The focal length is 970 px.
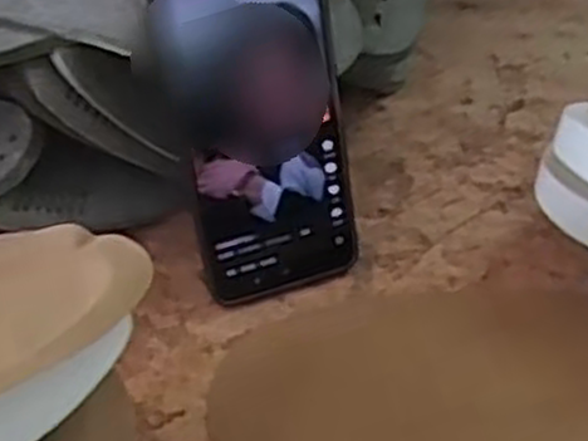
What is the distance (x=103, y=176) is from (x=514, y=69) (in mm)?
263

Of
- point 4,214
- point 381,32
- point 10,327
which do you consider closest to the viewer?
point 10,327

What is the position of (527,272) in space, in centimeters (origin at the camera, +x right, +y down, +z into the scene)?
(11.8, 2.6, 49.1)

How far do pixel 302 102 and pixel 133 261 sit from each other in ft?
0.46

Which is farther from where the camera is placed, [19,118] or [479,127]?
[479,127]

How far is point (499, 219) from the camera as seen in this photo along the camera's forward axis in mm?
516

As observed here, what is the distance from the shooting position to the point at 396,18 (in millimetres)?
538

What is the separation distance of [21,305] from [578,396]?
246 millimetres

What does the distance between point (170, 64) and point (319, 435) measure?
0.17 metres

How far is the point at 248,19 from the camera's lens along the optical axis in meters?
0.42

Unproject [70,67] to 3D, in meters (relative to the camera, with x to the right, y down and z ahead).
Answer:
(-0.106, -0.073, 0.458)

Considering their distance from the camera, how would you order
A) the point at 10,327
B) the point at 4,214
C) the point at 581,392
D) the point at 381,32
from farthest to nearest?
the point at 381,32, the point at 4,214, the point at 581,392, the point at 10,327

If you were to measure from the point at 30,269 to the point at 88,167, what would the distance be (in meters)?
0.17

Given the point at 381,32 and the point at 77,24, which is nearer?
the point at 77,24

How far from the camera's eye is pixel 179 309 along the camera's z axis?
476 millimetres

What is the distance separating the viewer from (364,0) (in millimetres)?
537

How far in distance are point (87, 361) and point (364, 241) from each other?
22.7 cm

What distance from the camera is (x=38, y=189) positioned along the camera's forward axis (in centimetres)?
48.7

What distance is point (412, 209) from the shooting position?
0.52m

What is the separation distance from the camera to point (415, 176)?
0.54 m

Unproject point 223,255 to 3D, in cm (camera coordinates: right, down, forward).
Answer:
(-3.4, 1.7, 46.1)

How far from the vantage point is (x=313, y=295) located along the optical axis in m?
0.48

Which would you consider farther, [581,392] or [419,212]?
[419,212]
